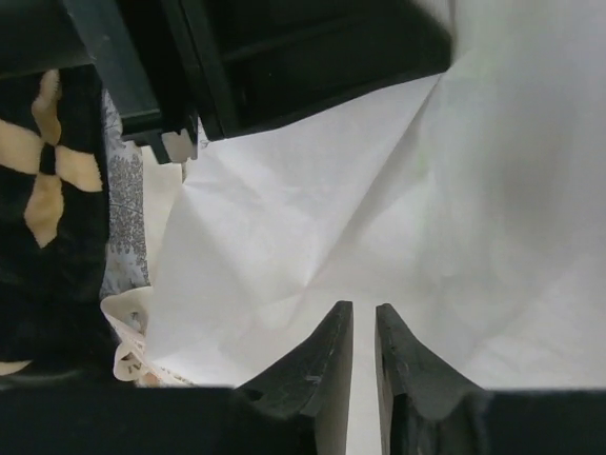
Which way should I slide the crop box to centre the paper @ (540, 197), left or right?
Right
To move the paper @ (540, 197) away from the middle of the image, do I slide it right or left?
Right
